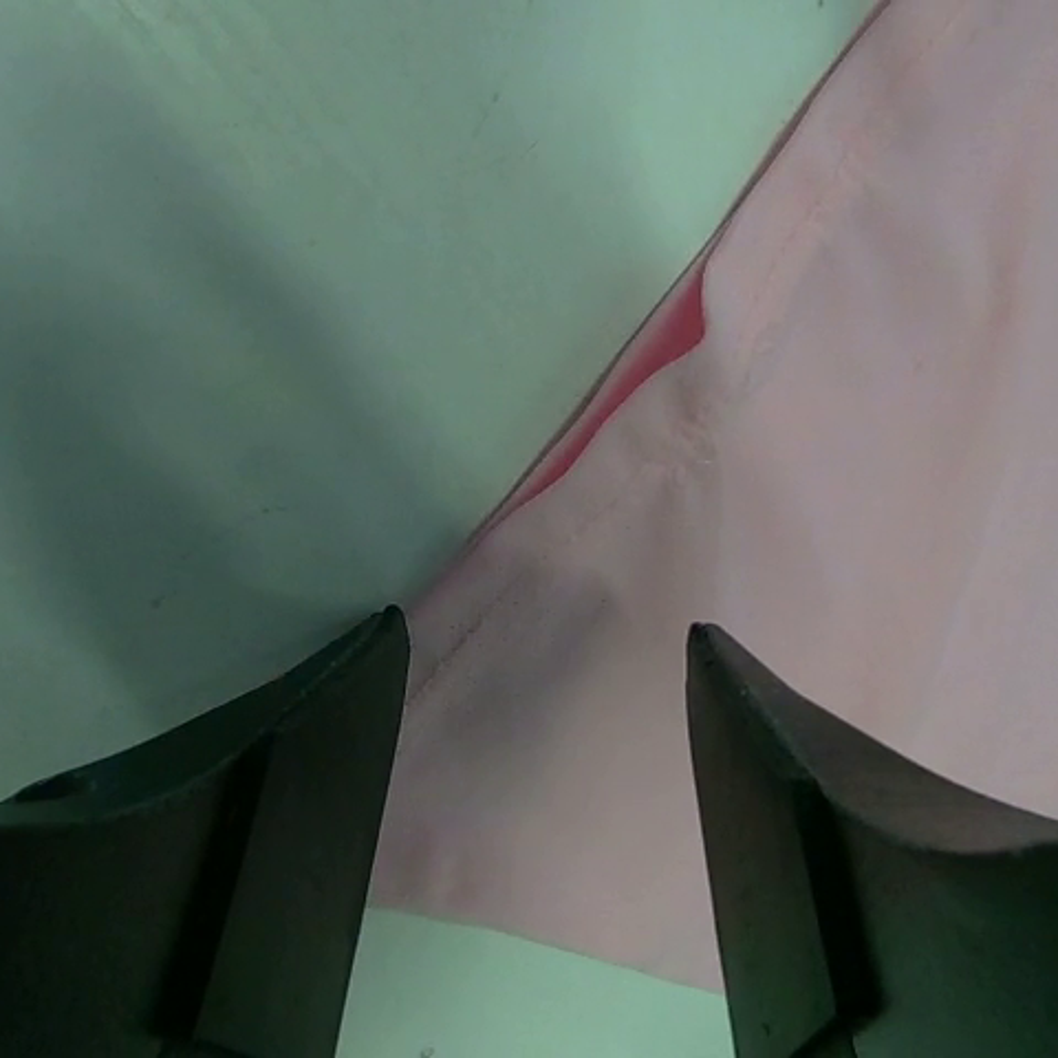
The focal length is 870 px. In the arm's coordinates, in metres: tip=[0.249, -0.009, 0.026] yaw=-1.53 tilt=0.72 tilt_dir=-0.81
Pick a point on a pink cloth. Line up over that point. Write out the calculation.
Pink cloth: at (962, 457)
Spot straight below the gripper: (497, 596)
Gap right in the image ≈ 0.132 m
Gap up in the image ≈ 0.006 m
Image right, in the arm's axes = (cos(yaw), sin(yaw)) = (cos(-1.53), sin(-1.53)) = (0.041, -0.999)
Image up, in the arm's axes = (-sin(yaw), cos(yaw)) = (0.999, 0.041)
Move = gap right * image right + gap up * image up = 0.132 * (0.041, -0.999) + 0.006 * (0.999, 0.041) = (0.011, -0.132) m
Goal = tip + move = (0.249, -0.009) + (0.011, -0.132) = (0.260, -0.141) m
Distance to move = sqrt(0.011^2 + (-0.132)^2) = 0.132 m
Lined up already (within 0.02 m)? 0.132 >= 0.02, so no
